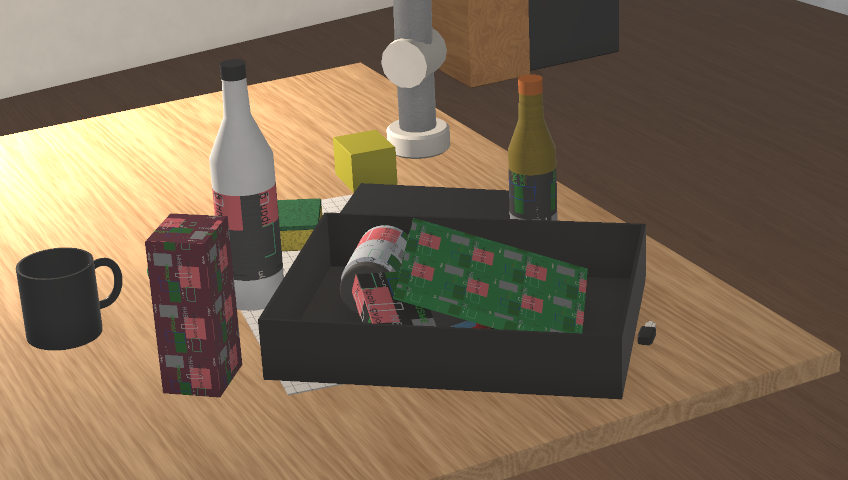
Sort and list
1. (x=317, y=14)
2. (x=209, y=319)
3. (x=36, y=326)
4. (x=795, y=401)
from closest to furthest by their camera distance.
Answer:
(x=209, y=319), (x=36, y=326), (x=795, y=401), (x=317, y=14)

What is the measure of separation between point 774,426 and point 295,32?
289.8 cm

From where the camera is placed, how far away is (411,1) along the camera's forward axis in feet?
8.266

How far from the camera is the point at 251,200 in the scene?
2105mm

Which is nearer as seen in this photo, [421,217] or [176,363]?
[176,363]

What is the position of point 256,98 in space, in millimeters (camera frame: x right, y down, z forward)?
(-269, -227, 2875)

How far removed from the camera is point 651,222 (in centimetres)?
436.0

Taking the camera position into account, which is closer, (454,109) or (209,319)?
(209,319)

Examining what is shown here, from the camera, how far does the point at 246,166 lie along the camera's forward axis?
2087 mm

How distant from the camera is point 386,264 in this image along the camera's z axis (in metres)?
2.103

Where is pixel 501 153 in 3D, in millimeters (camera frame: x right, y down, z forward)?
(113, -126, 2604)

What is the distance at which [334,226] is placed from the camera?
2237mm

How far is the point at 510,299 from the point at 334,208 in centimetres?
47.3

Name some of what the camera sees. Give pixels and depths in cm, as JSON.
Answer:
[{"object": "plug", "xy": [647, 334], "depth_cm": 203.4}, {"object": "sponge", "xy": [298, 221], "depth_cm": 231.5}]

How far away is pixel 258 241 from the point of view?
83.77 inches

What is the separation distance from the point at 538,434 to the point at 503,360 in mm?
103

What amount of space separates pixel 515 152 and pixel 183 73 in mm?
3495

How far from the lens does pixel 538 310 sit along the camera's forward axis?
2.033 m
